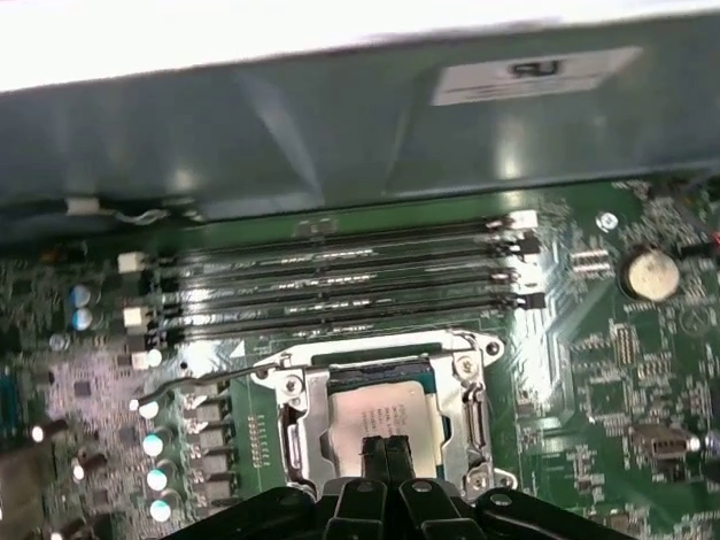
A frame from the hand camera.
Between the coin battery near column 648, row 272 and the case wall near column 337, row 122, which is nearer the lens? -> the case wall
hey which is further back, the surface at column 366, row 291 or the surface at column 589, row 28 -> the surface at column 366, row 291
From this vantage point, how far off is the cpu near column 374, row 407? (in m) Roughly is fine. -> 0.18 meters
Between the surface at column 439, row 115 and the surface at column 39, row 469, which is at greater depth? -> the surface at column 39, row 469
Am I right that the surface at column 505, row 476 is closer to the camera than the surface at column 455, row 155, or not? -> nope
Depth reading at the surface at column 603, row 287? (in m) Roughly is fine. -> 0.19 meters
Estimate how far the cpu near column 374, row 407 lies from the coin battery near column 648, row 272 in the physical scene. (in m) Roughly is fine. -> 0.12 meters
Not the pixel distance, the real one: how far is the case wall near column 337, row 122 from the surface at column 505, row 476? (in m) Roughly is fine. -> 0.16 meters
